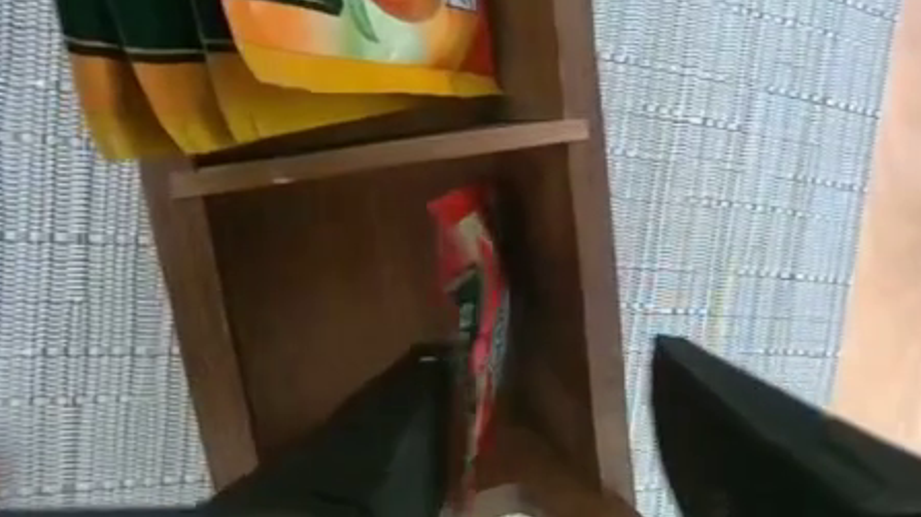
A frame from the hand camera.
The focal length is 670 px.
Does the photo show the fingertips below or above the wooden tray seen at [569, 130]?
below

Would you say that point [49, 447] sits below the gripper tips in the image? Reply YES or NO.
YES

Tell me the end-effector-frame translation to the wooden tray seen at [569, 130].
0.2 inches to the right, 1.3 inches up, 0.6 inches forward

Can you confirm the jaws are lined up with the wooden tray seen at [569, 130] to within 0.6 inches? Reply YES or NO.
NO

